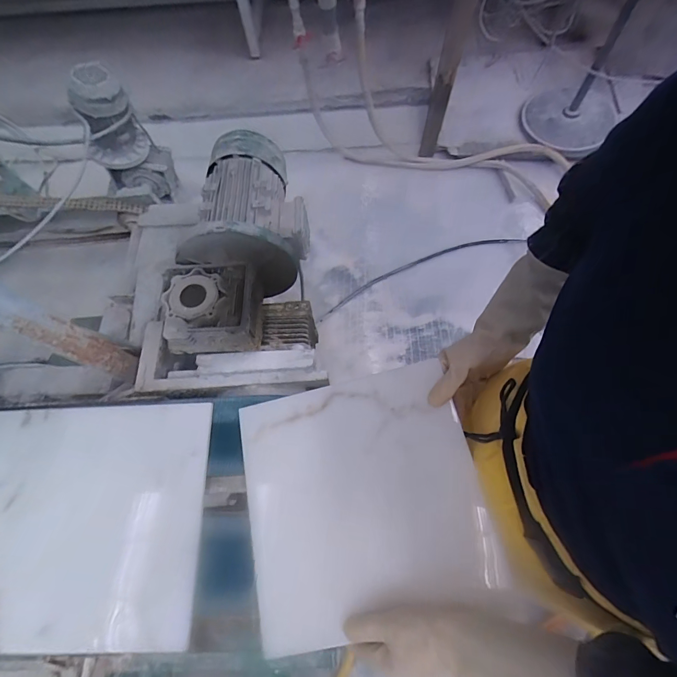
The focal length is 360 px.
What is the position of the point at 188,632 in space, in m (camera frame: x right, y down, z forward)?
(-0.187, 0.365, 0.453)

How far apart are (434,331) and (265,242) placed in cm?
96.6

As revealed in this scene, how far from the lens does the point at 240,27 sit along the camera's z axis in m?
1.687

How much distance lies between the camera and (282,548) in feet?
1.593

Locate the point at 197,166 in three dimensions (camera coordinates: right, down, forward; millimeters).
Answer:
(-653, -797, 1691)

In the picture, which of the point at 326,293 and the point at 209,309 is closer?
the point at 209,309

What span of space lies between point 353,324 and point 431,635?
1099 mm

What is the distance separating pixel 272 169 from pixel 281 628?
67.5cm

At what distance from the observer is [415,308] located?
4.625 feet

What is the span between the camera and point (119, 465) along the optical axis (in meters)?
0.538

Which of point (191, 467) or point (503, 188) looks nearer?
point (191, 467)

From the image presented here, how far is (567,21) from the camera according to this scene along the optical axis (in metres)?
1.211

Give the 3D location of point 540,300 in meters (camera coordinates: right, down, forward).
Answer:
(0.238, -0.045, 0.429)

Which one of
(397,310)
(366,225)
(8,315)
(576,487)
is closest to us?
(576,487)

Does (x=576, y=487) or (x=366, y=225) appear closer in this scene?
(x=576, y=487)

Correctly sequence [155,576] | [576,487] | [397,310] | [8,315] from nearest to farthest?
[576,487], [8,315], [155,576], [397,310]

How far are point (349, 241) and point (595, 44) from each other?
48.35 inches

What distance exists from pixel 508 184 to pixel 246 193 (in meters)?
1.360

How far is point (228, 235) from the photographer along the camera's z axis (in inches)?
20.67

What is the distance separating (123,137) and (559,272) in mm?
1299

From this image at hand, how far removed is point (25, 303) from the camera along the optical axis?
0.451 metres

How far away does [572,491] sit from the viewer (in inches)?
10.75

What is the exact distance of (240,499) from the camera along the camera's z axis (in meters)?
0.514
